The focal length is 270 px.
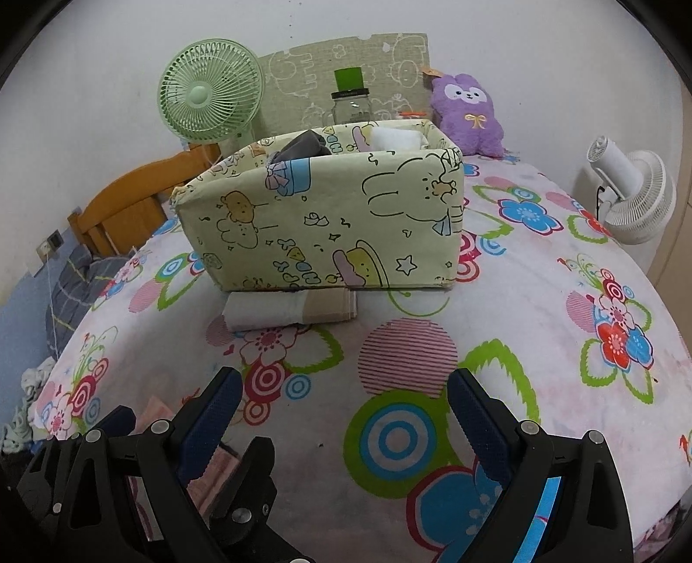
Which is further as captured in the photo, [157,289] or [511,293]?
[157,289]

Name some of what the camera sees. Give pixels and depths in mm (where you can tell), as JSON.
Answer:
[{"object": "green lid", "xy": [349, 79], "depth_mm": 392}, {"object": "purple plush", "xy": [468, 114], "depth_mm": 403}, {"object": "cartoon-print fabric box", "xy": [328, 224], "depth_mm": 159}, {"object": "folded white-and-beige cloth", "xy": [289, 307], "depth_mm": 175}, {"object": "white fan", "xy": [629, 193]}]

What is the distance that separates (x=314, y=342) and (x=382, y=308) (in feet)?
0.165

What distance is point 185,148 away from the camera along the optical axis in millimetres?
585

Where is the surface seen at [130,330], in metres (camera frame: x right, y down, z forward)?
(-0.222, 0.047, 0.207)

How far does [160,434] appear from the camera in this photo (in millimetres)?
58

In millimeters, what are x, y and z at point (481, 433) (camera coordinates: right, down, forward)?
(47, 51, 72)

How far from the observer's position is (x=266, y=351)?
0.542 feet

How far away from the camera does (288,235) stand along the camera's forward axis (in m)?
0.168

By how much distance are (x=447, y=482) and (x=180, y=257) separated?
13.95 inches

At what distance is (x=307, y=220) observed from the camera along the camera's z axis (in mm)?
159

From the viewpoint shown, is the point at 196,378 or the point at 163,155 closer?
the point at 196,378

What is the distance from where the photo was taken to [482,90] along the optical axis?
40.8 centimetres

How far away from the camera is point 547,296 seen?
0.519 feet

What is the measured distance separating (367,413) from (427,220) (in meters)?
0.110

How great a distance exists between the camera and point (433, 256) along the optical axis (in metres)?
0.162

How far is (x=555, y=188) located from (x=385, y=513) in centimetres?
45.1
